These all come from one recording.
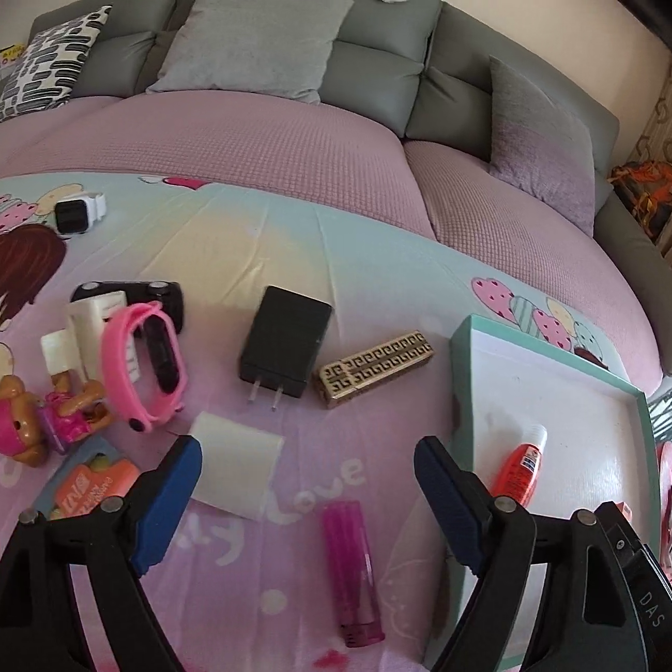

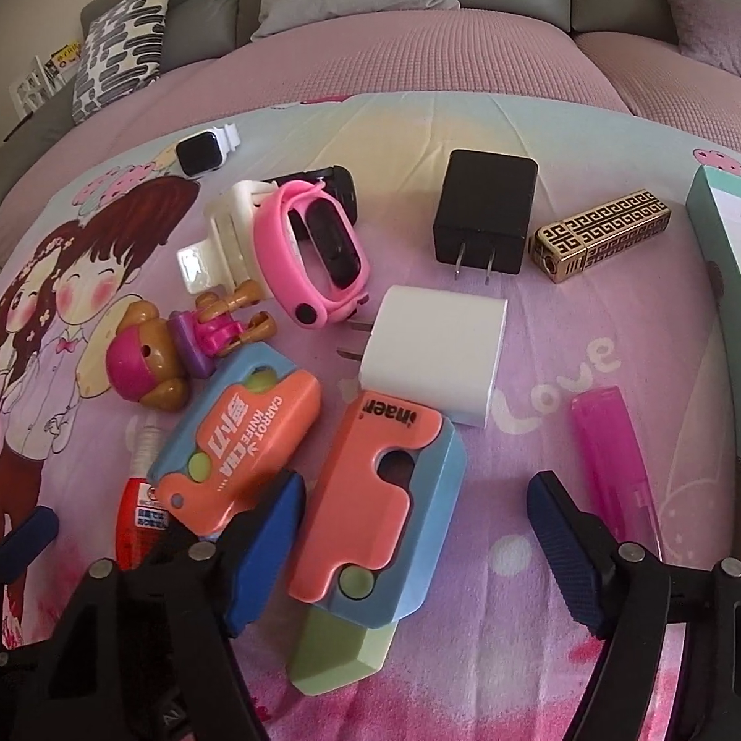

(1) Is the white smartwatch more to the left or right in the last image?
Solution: left
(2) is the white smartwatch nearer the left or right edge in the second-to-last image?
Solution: left
